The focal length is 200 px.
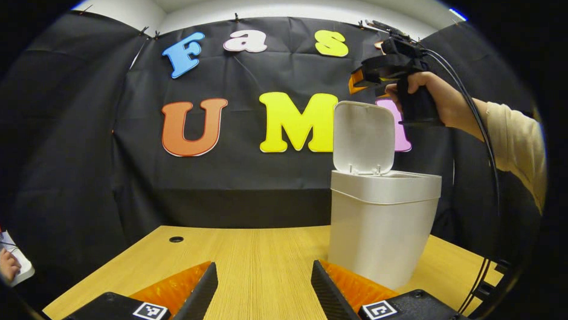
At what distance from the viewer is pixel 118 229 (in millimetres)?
533

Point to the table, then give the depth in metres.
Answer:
(257, 254), 0.471 metres

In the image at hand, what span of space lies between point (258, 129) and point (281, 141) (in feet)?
0.34

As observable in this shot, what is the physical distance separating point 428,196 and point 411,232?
7.5 cm

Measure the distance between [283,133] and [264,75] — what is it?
1.035 ft

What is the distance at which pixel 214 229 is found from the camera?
647 mm

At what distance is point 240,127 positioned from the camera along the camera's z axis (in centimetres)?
72.8

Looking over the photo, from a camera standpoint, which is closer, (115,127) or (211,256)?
(211,256)

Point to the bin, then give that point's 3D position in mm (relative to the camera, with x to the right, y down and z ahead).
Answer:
(380, 224), at (148, 103, 248)

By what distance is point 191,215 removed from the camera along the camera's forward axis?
653 mm

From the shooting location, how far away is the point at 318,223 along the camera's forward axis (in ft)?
2.41

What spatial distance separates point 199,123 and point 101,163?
1.493 feet

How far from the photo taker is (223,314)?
21.7cm

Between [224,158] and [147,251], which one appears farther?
[224,158]

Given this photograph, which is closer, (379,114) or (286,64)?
(379,114)

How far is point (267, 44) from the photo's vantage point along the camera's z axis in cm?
79.2

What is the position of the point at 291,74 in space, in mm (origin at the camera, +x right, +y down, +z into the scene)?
(41, -435, 790)

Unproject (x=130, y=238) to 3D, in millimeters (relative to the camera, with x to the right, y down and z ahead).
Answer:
(-656, 357, 567)

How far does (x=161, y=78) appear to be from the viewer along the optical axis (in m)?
0.68
